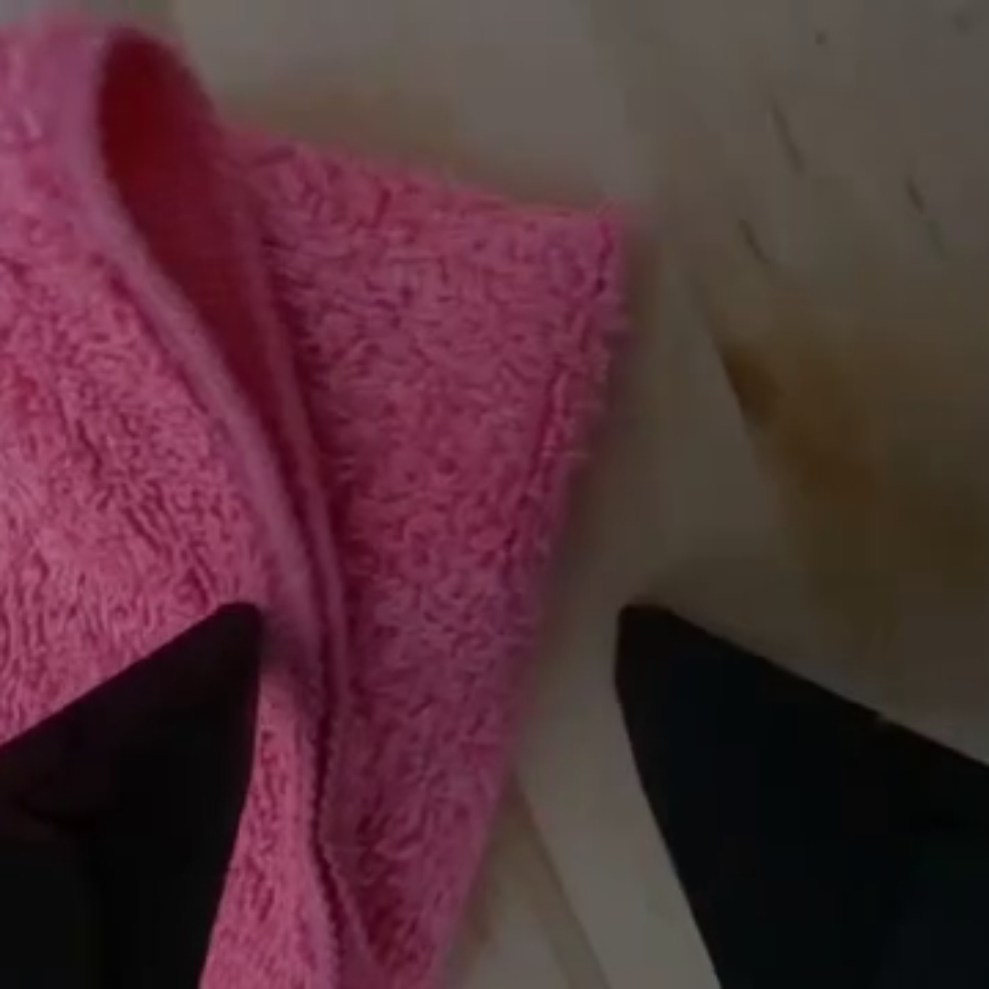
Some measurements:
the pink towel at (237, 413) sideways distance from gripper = Left 2.6 centimetres.
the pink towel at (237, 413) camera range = 10.4 centimetres.
